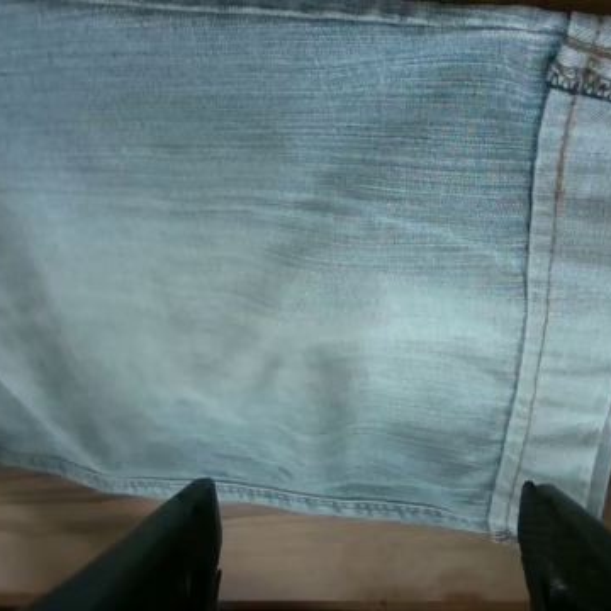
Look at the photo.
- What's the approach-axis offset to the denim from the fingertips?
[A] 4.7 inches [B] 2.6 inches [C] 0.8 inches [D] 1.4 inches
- A
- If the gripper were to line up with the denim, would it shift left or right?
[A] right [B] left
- B
